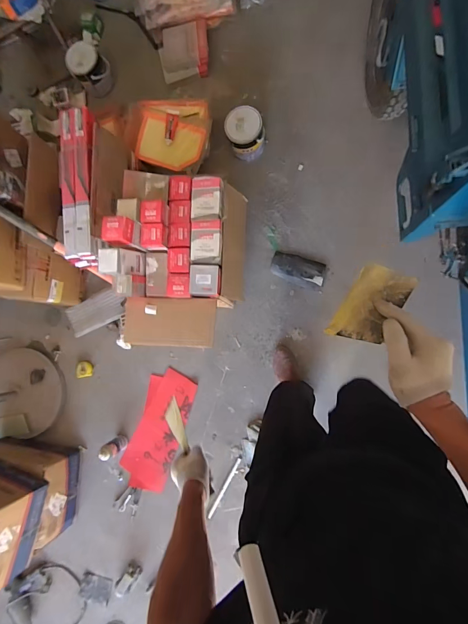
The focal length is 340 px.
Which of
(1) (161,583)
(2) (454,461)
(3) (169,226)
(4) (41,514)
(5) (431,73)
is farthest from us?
(4) (41,514)

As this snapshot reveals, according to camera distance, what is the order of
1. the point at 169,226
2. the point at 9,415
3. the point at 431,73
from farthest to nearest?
the point at 9,415 → the point at 169,226 → the point at 431,73

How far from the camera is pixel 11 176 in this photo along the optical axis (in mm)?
1256

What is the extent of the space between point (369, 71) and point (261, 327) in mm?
1154

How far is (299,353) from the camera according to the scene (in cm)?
145.9

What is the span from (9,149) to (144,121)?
54.3 cm

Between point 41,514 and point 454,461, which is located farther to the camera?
point 41,514

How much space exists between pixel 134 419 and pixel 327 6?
202.3cm

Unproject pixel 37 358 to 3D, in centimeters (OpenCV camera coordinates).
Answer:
(-95.4, 22.5, 164.0)

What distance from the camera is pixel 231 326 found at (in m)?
1.505

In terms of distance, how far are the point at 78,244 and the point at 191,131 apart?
0.665 metres

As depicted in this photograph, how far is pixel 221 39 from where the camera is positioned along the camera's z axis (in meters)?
1.561

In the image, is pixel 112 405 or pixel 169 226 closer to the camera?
pixel 169 226

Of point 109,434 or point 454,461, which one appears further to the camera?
point 109,434

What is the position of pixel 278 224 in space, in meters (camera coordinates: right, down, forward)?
(0.201, -0.396, 1.519)

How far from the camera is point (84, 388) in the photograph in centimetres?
155.2

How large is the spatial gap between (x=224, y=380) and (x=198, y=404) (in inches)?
5.98

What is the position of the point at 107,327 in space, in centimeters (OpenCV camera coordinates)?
(-59.4, 7.3, 158.9)

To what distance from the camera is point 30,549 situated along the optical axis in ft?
4.091

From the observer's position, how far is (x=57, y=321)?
5.325 feet

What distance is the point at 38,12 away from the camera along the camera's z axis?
1.434 meters

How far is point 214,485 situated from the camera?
1446 millimetres

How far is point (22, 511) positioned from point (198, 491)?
0.888 m
